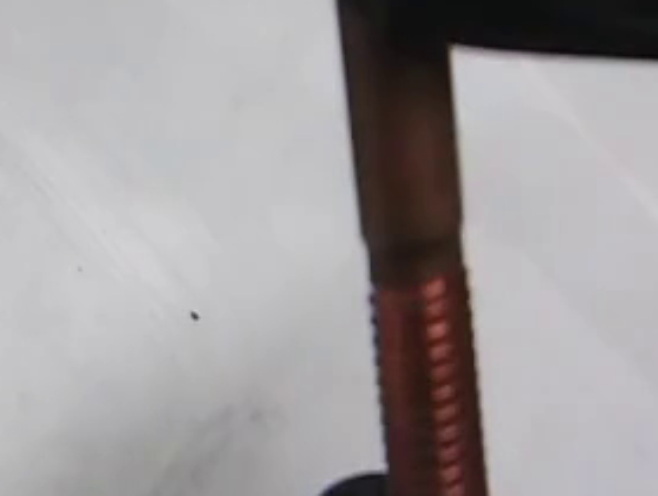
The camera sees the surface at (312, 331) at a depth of 0.434 meters.
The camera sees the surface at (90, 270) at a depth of 0.402 meters.
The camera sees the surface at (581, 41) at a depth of 0.085 meters.
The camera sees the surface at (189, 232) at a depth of 0.434 meters.
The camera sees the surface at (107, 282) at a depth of 0.402 meters.
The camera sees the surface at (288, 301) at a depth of 0.437 meters.
